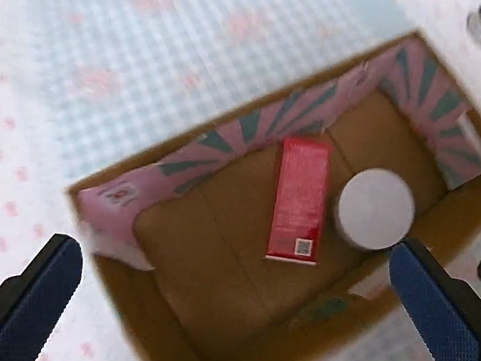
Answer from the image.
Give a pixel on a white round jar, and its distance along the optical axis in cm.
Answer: [377, 210], 28.2 cm
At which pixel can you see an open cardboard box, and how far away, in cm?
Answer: [464, 235], 23.0 cm
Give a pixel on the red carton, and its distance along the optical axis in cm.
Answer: [298, 200], 28.4 cm
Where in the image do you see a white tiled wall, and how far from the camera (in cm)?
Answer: no white tiled wall in view
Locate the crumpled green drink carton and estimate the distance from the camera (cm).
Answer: not found
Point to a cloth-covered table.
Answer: [118, 8]
